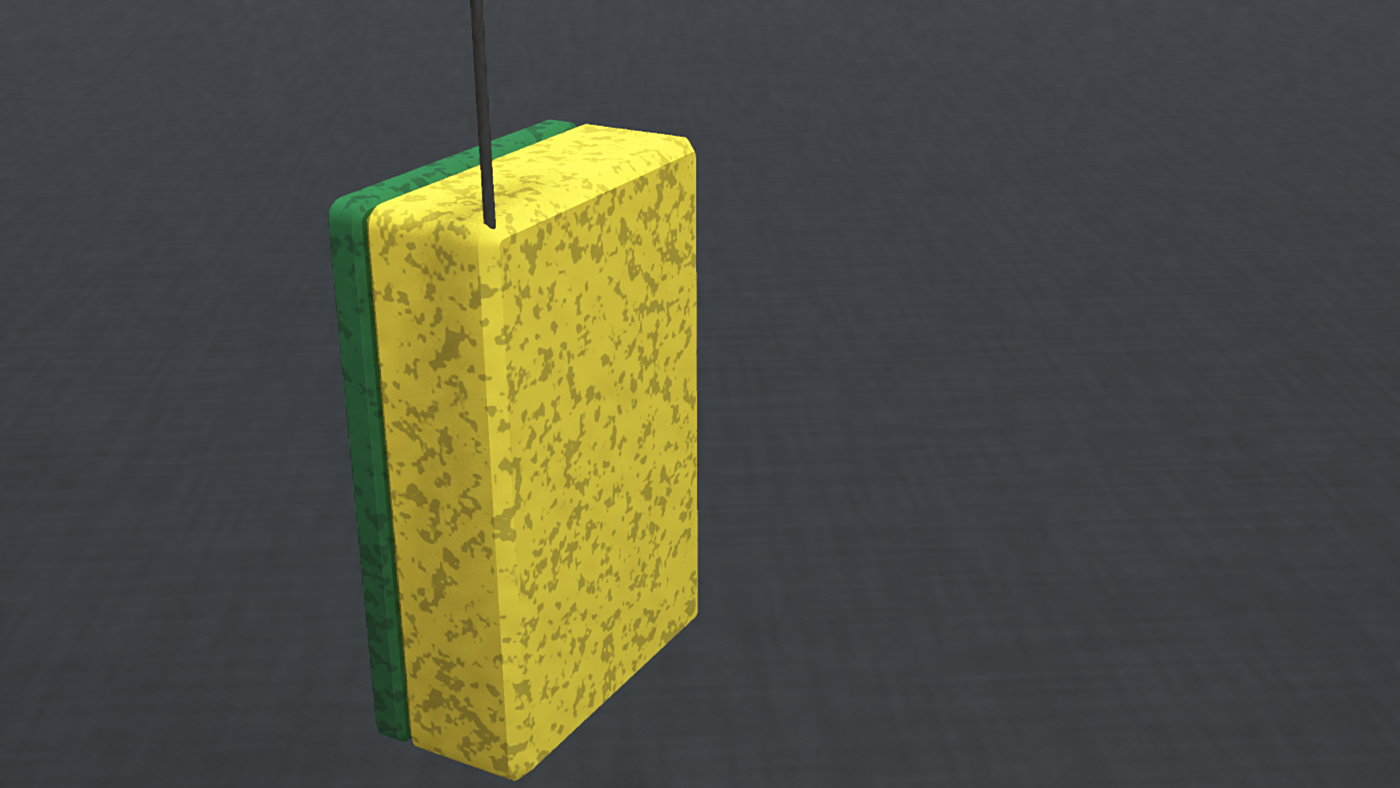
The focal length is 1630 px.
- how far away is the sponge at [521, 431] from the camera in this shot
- 8.9 inches.
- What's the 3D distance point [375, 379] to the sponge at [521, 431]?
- 0.9 inches.
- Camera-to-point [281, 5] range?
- 49.7 inches.
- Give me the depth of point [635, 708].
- 15.2 inches.
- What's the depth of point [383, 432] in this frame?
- 9.3 inches.
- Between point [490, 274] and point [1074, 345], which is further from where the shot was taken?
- Point [1074, 345].
